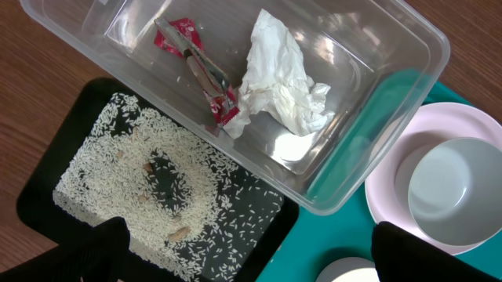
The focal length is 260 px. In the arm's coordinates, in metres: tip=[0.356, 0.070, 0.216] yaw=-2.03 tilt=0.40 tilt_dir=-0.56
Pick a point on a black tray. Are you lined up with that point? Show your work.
Black tray: pixel (42, 215)
Spot straight below the gripper: (245, 173)
Gap right in the image ≈ -0.249 m
Gap up in the image ≈ -0.072 m
Image right, in the arm's axes = (cos(yaw), sin(yaw)) = (cos(-2.03), sin(-2.03)) = (-0.443, -0.896)
Image up, in the arm's axes = (-sin(yaw), cos(yaw)) = (0.896, -0.443)
Move = gap right × image right + gap up × image up = -0.249 × (-0.443, -0.896) + (-0.072) × (0.896, -0.443) = (0.046, 0.255) m
Target = tip + move = (0.356, 0.070) + (0.046, 0.255) = (0.402, 0.325) m
Distance to move = √(0.046² + 0.255²) = 0.259 m
Lined up (within 0.02 m)? 0.259 ≥ 0.02, so no
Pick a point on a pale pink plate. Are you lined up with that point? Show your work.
Pale pink plate: pixel (445, 121)
Spot straight below the gripper: (245, 173)
Gap right in the image ≈ 0.244 m
Gap up in the image ≈ 0.048 m
Image right, in the arm's axes = (cos(yaw), sin(yaw)) = (cos(-2.03), sin(-2.03)) = (-0.443, -0.896)
Image up, in the arm's axes = (-sin(yaw), cos(yaw)) = (0.896, -0.443)
Move = gap right × image right + gap up × image up = 0.244 × (-0.443, -0.896) + 0.048 × (0.896, -0.443) = (-0.065, -0.240) m
Target = tip + move = (0.356, 0.070) + (-0.065, -0.240) = (0.291, -0.170) m
Distance to move = √((-0.065)² + (-0.240)²) = 0.249 m
Lined up (within 0.02 m)? 0.249 ≥ 0.02, so no
